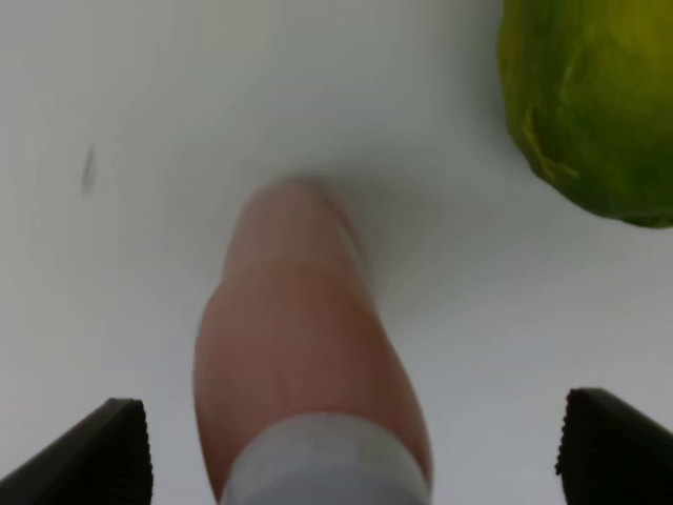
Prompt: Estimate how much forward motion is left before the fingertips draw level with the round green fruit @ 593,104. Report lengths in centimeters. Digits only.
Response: 1.8

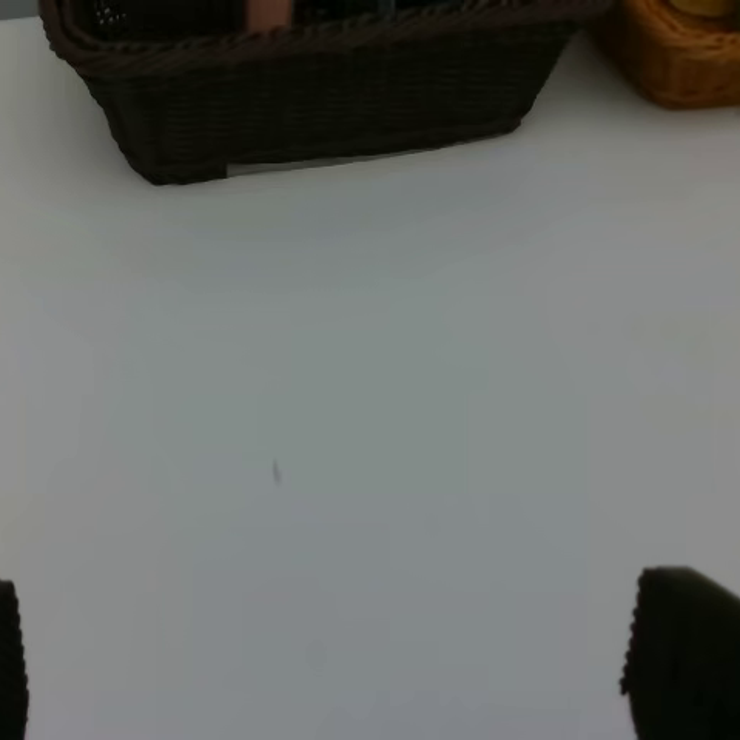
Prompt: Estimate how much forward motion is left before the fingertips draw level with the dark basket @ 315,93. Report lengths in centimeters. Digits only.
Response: 39.5

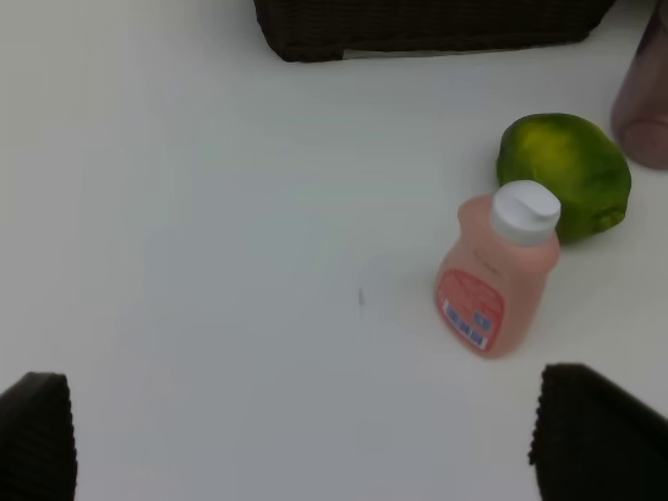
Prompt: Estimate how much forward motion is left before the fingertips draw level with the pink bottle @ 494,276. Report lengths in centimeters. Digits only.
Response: 20.1

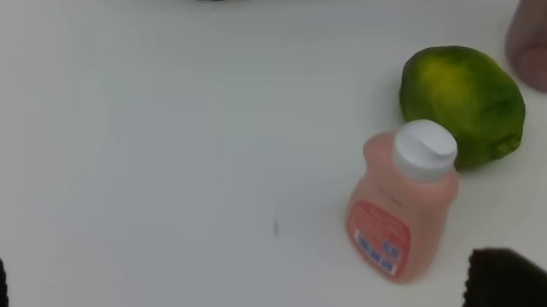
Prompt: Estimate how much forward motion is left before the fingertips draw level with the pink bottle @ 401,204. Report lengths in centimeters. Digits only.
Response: 20.2

